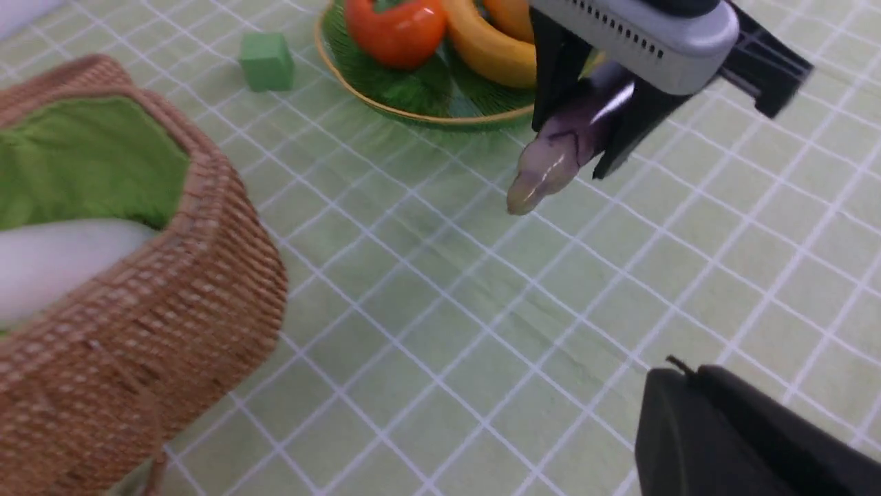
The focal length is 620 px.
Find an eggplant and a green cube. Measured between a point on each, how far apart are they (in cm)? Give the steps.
Eggplant: pixel (573, 136), depth ≈ 31.1 cm
Green cube: pixel (264, 54), depth ≈ 49.4 cm
Difference across the image ≈ 23.0 cm
Depth difference = 49.4 - 31.1 = 18.3 cm
Distance = √(difference across the image² + depth difference²) = √(23.0² + 18.3²) = 29.4 cm
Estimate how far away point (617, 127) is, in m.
0.315
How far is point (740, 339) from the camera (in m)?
0.398
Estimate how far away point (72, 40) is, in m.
0.567
